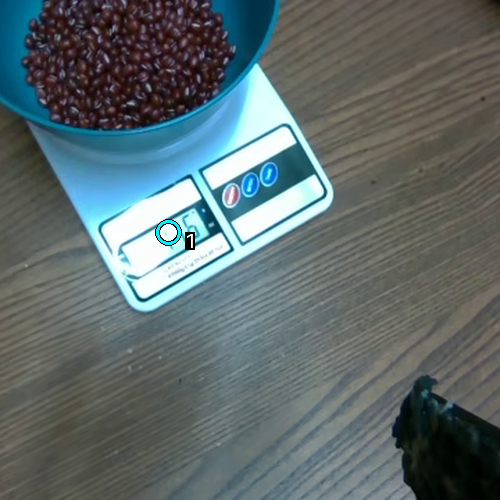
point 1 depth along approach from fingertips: 19.1cm
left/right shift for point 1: Left by 1.5cm
